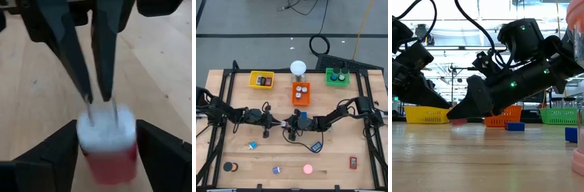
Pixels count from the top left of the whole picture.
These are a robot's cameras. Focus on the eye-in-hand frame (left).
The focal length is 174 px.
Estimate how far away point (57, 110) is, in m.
0.158
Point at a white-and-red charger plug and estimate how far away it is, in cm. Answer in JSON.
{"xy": [106, 139], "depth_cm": 8.4}
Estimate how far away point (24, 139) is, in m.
0.137
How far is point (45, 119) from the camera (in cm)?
15.1
